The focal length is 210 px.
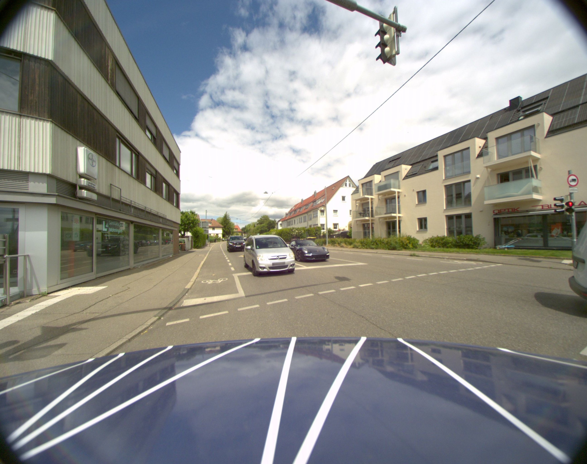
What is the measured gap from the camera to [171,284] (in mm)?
7472

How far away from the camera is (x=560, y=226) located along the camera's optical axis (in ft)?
12.0

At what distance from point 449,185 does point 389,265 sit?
13.7 m

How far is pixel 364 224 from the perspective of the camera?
28.2 m

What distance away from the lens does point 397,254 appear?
52.2 ft

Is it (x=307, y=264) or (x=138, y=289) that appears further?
(x=307, y=264)

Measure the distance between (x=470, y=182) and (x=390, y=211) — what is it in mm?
8097

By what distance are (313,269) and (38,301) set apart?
8535 millimetres

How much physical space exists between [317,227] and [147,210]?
3220 cm

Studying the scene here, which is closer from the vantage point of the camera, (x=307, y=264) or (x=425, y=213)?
(x=307, y=264)

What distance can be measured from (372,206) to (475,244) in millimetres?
12646

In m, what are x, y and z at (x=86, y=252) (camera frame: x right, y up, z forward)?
(-6.99, -0.63, 6.92)

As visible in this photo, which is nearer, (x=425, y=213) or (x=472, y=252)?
(x=472, y=252)

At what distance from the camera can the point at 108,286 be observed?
273 inches

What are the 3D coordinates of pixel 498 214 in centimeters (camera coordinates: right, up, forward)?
(1506, 147, 1526)

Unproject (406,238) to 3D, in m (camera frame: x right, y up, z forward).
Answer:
(9.83, -0.36, 18.15)

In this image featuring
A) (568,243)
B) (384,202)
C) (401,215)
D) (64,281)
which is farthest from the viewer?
(384,202)

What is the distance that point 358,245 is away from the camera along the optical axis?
73.5 feet

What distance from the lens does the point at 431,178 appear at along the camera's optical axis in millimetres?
19880

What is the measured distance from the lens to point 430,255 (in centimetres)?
1382

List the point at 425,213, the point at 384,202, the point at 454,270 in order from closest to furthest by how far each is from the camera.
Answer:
1. the point at 454,270
2. the point at 425,213
3. the point at 384,202

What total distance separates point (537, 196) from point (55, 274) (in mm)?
23781

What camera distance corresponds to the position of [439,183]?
19.3m
